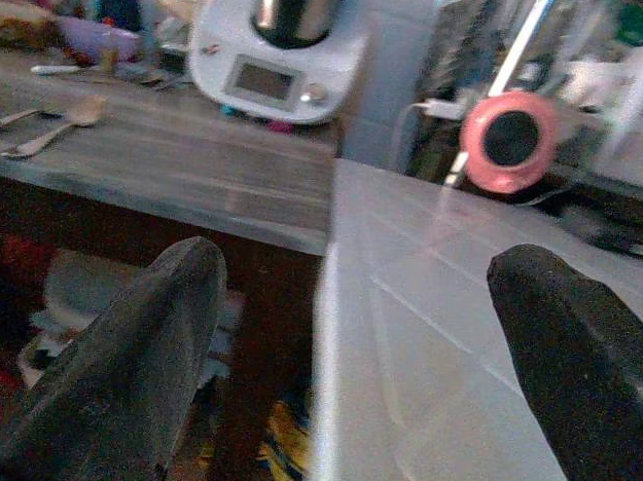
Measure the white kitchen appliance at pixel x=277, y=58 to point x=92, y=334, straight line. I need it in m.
0.710 meters.
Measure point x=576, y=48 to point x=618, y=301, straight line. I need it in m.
0.946 meters.
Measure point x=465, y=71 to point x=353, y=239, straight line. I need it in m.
0.605 meters.
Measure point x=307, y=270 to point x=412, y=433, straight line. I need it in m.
0.208 meters.
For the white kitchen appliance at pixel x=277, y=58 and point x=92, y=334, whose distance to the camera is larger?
The white kitchen appliance at pixel x=277, y=58.
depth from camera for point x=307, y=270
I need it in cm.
37.1 centimeters.
